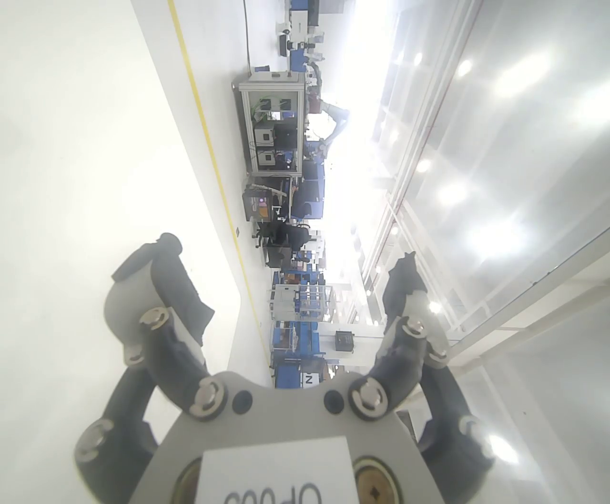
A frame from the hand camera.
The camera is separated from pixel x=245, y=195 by 3.22 m.
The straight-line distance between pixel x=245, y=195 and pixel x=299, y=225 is 1.62 m.
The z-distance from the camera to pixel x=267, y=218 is 3.58 m.
